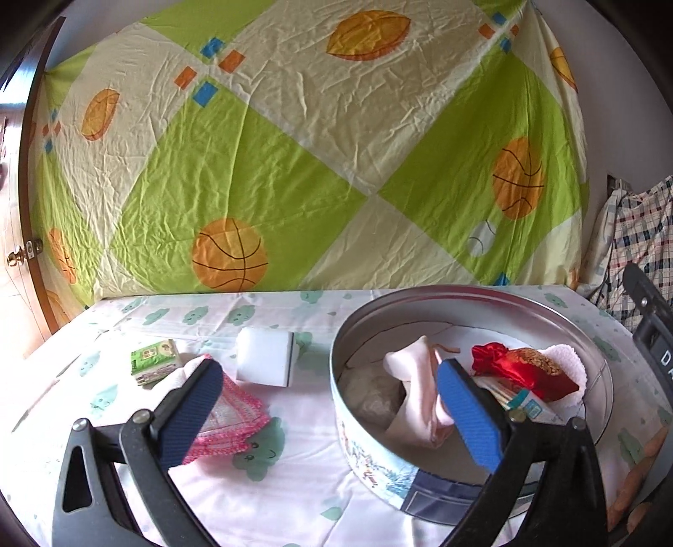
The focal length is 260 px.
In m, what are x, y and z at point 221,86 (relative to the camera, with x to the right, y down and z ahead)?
(-0.176, -0.327, 0.297)

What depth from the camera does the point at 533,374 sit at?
135 millimetres

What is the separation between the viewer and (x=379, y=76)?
29.3cm

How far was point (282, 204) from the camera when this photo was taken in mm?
385

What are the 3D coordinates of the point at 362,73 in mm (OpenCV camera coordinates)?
(52, -330, 292)

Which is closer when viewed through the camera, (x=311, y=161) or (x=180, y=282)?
(x=311, y=161)

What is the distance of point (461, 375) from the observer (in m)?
0.091

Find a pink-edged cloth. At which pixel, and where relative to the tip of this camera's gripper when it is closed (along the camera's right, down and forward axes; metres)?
(235, 420), offset (-0.079, 0.079, 0.058)

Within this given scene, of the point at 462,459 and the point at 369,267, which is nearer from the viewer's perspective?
the point at 462,459

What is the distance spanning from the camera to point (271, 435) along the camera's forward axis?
0.194 meters

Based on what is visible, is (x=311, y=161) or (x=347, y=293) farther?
(x=347, y=293)

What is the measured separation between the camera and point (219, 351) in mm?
313

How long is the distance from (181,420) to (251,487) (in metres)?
0.128

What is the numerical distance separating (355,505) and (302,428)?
3.45 inches

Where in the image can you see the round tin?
[420,463]

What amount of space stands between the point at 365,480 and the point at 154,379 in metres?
0.260

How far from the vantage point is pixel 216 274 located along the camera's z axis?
17.49 inches

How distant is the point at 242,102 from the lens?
0.311 meters

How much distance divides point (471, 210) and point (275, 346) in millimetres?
393
